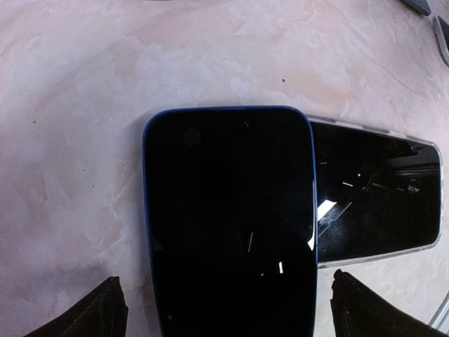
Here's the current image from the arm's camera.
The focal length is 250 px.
Distance from the jaw tips to the phone at (229, 171) along the approach axis, in inches? Round it. Digits only.
1
